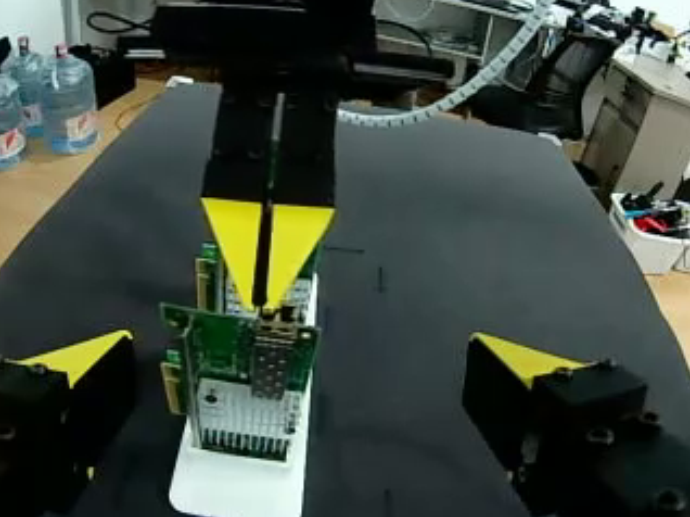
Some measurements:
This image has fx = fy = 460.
**Question:** Estimate the distance between the camera and the card at (246, 394). Answer in cm. Reply in plain English.
**Answer:** The depth is 20.2 cm.

**Question:** Distance of the spot at pixel (133, 72) from the lens (cm)? Reply in plain English.
**Answer:** I'd estimate 230.1 cm.

**Question:** please estimate depth for the spot at pixel (107, 276)
Answer in cm. Reply in plain English.
**Answer:** Approximately 36.6 cm.

**Question:** how much behind the spot at pixel (595, 468) is the spot at pixel (168, 237)
Answer in cm. Reply in plain English.
**Answer:** Roughly 35.9 cm farther from the camera.

**Question:** Compared with the spot at pixel (105, 72), is the spot at pixel (311, 185) farther from the camera? Write 1 for yes and 0 for no.
**Answer:** 0

